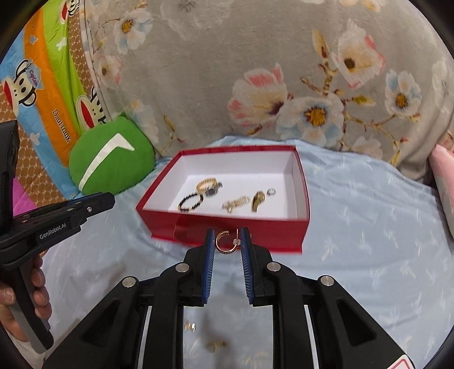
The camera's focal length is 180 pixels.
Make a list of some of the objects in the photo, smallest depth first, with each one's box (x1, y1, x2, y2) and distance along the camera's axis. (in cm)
small gold jewelry: [184, 322, 196, 332], 20.5 cm
red box: [136, 146, 310, 253], 25.4 cm
small gold jewelry: [251, 191, 265, 213], 40.8 cm
small gold jewelry: [222, 196, 251, 213], 41.1 cm
small gold jewelry: [196, 178, 222, 197], 45.8 cm
green pillow: [69, 114, 155, 195], 52.7 cm

